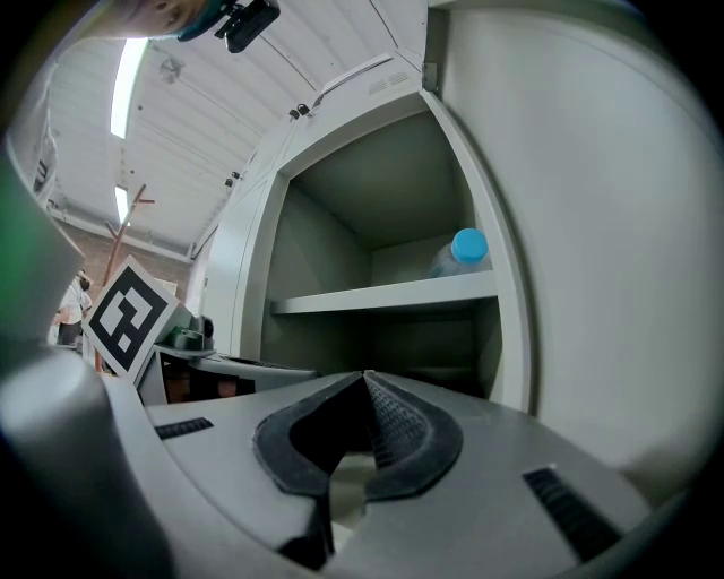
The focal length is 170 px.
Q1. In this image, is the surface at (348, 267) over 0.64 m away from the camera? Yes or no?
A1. no

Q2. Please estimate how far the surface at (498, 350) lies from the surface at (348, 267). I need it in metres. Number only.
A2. 0.374

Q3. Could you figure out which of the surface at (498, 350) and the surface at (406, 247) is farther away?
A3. surface at (406, 247)

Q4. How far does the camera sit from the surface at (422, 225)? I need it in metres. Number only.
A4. 0.436

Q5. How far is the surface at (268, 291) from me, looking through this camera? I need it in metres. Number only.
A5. 0.238

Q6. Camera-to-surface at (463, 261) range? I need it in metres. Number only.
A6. 0.143

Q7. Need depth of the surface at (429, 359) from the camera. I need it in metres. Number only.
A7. 0.435

